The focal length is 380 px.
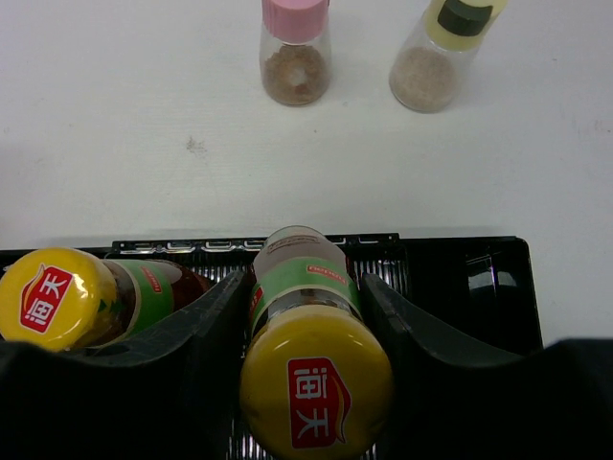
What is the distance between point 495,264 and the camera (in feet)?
0.971

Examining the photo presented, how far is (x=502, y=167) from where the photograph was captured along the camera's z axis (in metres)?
0.336

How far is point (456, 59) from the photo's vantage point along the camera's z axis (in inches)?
11.11

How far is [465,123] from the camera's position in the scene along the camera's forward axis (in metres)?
0.345

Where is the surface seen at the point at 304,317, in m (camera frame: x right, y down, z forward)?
(0.000, 0.020, 0.084)

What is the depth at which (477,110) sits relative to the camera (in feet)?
1.143

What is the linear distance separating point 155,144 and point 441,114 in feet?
0.852

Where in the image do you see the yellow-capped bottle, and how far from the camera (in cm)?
(315, 384), 8.1 cm

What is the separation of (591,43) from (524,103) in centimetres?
10.1

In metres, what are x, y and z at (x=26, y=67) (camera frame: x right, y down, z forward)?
(-0.255, -0.148, 0.344)

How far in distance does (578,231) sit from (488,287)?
103 mm

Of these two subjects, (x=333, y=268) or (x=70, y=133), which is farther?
(x=70, y=133)

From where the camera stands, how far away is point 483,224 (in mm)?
324

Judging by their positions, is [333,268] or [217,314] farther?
[333,268]

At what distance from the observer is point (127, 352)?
0.070 m

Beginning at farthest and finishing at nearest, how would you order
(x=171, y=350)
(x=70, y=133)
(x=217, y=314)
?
(x=70, y=133) → (x=217, y=314) → (x=171, y=350)

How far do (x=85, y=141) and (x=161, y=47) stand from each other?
113 millimetres

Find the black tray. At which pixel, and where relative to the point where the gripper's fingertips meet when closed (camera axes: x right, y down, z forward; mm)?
(479, 278), offset (144, 20, 158)

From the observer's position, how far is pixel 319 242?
0.141 metres
